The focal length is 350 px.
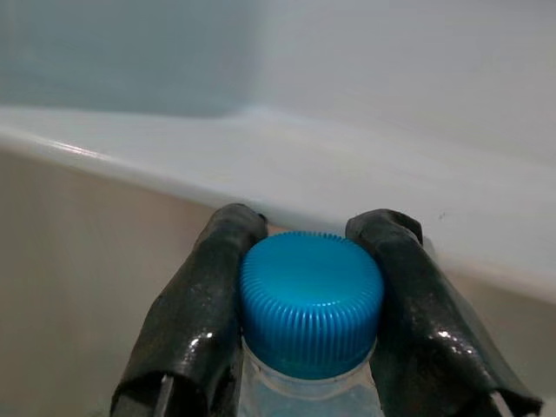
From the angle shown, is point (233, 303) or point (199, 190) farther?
point (199, 190)

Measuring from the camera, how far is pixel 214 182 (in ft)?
0.350

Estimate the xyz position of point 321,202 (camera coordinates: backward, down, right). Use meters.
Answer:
(-0.107, -0.001, 0.014)

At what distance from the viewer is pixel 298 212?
4.05 inches

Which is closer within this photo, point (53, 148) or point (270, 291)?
point (270, 291)

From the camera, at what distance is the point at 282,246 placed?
77 mm

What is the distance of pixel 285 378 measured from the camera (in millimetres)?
68

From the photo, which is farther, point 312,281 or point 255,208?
point 255,208

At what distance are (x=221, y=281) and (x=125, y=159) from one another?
6.3cm

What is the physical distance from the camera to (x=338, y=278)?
6.8 cm

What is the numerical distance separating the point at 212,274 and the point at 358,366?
0.034m

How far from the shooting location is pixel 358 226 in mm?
90

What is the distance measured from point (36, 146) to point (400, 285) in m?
0.112

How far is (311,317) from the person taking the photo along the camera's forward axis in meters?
0.061

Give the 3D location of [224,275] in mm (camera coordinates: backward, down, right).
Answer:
(-66, 13, -10)

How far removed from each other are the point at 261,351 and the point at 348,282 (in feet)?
0.070

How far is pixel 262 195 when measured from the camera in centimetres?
10.4

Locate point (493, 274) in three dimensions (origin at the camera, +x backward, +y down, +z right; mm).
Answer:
(-90, 18, 57)

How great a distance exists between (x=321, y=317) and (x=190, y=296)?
0.023 metres

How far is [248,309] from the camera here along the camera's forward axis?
0.066 m
